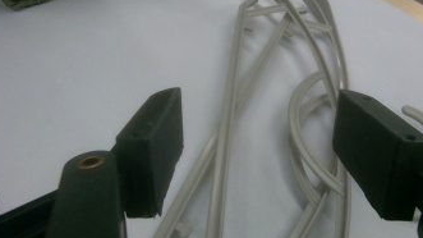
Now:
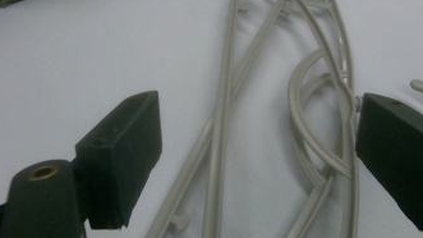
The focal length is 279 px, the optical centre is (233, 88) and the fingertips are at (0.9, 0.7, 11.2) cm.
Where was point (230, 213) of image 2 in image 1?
[230, 222]
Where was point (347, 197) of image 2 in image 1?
[339, 213]
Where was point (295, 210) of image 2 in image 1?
[291, 223]
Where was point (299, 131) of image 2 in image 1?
[297, 147]
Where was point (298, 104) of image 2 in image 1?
[297, 122]
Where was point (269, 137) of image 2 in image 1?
[268, 152]
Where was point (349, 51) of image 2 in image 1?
[346, 75]
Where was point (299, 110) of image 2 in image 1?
[298, 128]
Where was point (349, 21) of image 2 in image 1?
[347, 44]
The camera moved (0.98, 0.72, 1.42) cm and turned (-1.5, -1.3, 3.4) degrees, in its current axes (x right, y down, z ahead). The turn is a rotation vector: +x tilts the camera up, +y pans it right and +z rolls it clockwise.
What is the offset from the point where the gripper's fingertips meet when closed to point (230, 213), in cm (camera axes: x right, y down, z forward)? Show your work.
Match in image 1: (230, 222)
Lens distortion: small
Corrected for the turn = (230, 222) rotated by (1.5, 1.3, -3.4) degrees = (244, 213)
Disparity in x = 244 - 230 = 14 px
Pixels from centre = 244 - 233 = 11 px
Depth = (focal length * move right - pixels from centre * move ahead) / disparity = (279 * 0.98 - 11 * 1.42) / 14 = (273.42 - 15.62) / 14 = 257.8 / 14 = 18.4 cm
Right of the camera = (x - centre x) * depth / focal length = (230 - 233) * 18.4 / 279 = -0.2 cm
Down from the camera = (y - centre y) * depth / focal length = (213 - 88) * 18.4 / 279 = 8.2 cm
Offset = (right, down, depth) - fingertips = (-0.2, 8.2, 18.4) - (0.9, 0.7, 11.2) = (-1.1, 7.5, 7.2) cm
If I closed now, would that point be between the fingertips? no
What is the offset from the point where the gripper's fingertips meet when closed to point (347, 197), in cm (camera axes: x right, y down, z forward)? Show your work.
Match in image 1: (339, 213)
Lens distortion: small
Corrected for the turn = (339, 213) rotated by (1.5, 1.3, -3.4) degrees = (352, 199)
Disparity in x = 352 - 347 = 5 px, too small to triangulate
Estimated depth ~ 19.1 cm
Right of the camera = (x - centre x) * depth / focal length = (347 - 233) * 19.1 / 279 = 7.8 cm
Down from the camera = (y - centre y) * depth / focal length = (197 - 88) * 19.1 / 279 = 7.5 cm
Offset = (right, down, depth) - fingertips = (7.8, 7.5, 19.1) - (0.9, 0.7, 11.2) = (6.9, 6.8, 7.9) cm
If I closed now, would that point be between the fingertips? no
